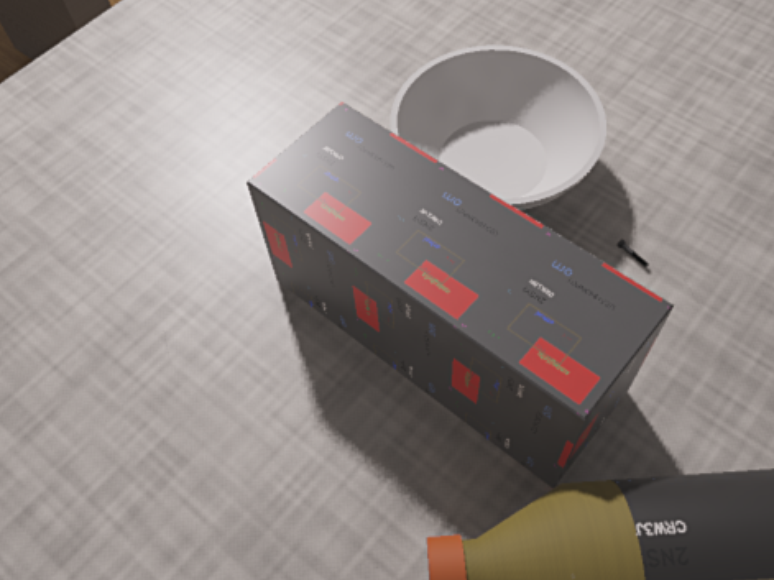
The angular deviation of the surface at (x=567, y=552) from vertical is 62°.
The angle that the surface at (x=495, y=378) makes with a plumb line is 0°.
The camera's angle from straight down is 32°.
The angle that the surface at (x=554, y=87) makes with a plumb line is 31°.
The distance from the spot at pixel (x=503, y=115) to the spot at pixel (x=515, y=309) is 188 mm.
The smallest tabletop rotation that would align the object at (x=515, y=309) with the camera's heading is 45°.
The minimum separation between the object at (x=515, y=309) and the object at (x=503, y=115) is 14 mm.
